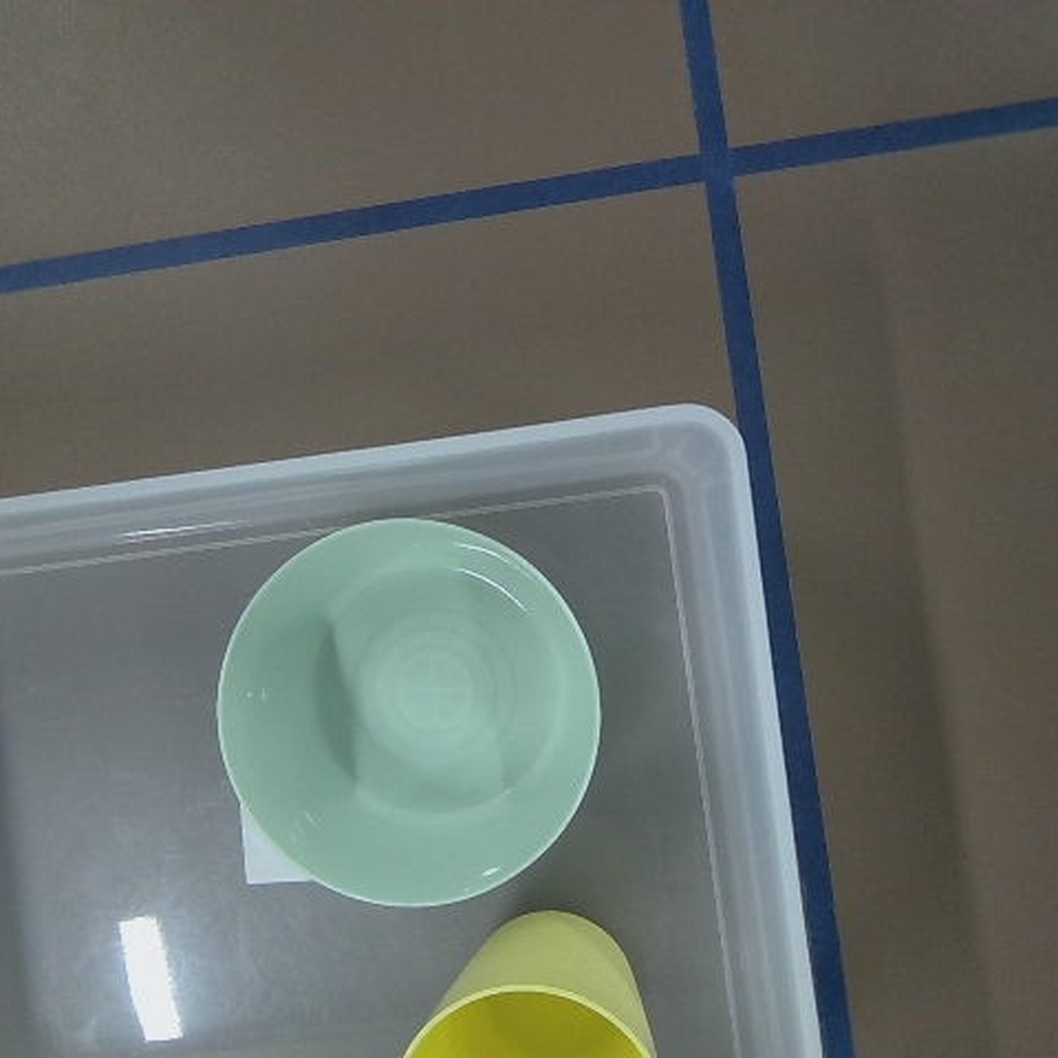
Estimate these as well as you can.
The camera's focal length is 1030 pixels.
Operator: Could you tell me whether the mint-green bowl would fit into a gap 0.05 m wide?
[A] Yes
[B] No
Robot: B
Operator: I'd like the distance from the camera to the mint-green bowl.
[A] 0.168 m
[B] 0.358 m
Robot: B
